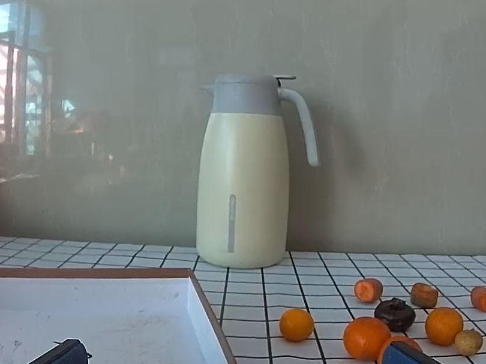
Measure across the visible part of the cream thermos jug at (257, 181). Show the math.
True span ~ 26.9 cm
Opposite edges: (253, 268), (263, 75)
Span in the image = sqrt((263 - 253)**2 + (268 - 75)**2) = 193 px
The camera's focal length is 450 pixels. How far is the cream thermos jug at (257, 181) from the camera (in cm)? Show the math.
Depth = focal length * true span / span in the image = 450 * 26.9 / 193 = 62.7 cm
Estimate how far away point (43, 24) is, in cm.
70.2
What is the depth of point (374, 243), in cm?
76.4
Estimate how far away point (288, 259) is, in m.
0.686
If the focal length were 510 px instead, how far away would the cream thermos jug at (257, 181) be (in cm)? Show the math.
Depth = focal length * true span / span in the image = 510 * 26.9 / 193 = 71.1 cm
